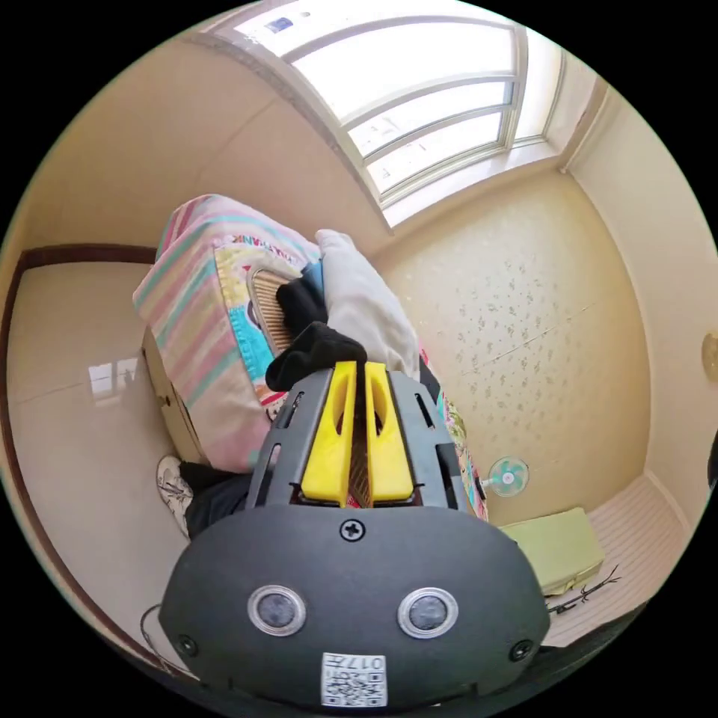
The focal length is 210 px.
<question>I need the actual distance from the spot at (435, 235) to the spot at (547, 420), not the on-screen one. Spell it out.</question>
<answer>Six feet.</answer>
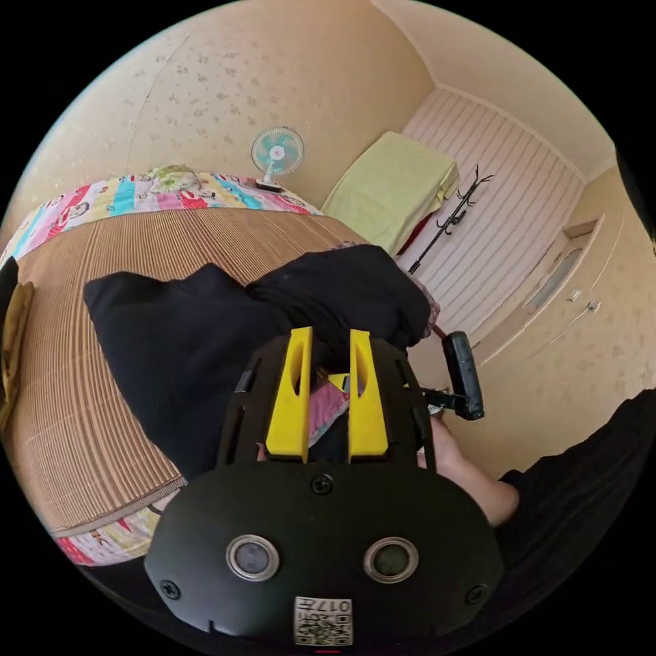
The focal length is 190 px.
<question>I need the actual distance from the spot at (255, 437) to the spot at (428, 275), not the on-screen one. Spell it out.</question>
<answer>Eight feet.</answer>
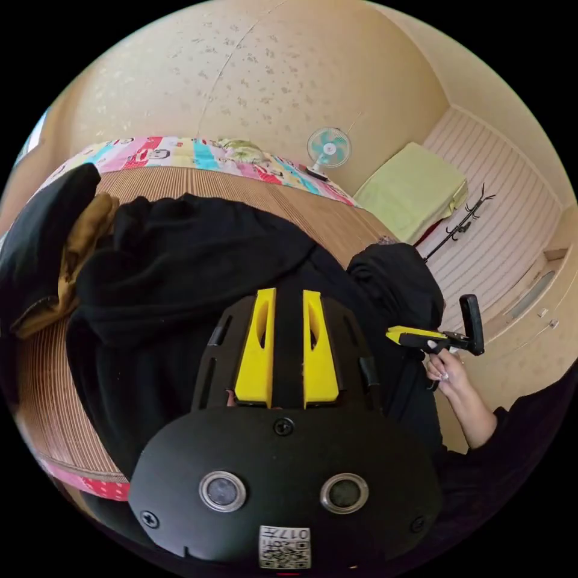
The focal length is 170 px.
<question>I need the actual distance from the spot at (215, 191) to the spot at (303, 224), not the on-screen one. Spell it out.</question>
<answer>One foot.</answer>
